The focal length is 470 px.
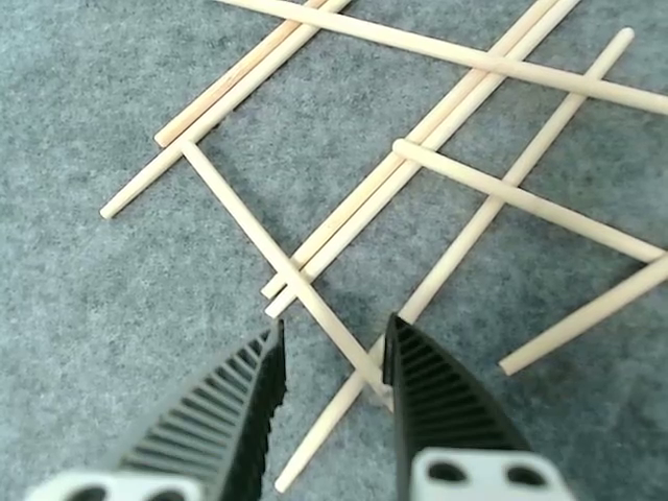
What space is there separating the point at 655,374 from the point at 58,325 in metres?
0.201

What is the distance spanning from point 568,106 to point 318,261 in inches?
4.02

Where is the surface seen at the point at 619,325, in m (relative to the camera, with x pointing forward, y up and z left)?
(0.148, -0.023, -0.090)

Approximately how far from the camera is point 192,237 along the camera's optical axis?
174 mm

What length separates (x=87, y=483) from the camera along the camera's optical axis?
7.0 cm

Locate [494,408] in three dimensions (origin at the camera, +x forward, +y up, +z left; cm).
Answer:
(9.4, -3.1, -3.2)

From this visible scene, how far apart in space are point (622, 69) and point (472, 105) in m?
0.054

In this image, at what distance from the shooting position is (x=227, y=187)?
0.561ft

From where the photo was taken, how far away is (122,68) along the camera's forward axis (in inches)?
7.64

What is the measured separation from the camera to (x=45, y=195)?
0.609 ft

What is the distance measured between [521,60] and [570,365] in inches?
4.23

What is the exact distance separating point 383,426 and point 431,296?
0.145ft

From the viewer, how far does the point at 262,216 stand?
0.172m

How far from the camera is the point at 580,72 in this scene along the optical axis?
0.169m

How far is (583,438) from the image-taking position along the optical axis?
0.466ft

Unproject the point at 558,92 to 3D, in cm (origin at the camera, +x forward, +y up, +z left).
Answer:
(16.8, 5.6, -8.0)

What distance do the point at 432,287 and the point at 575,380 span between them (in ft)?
0.168

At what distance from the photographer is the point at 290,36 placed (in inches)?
7.28
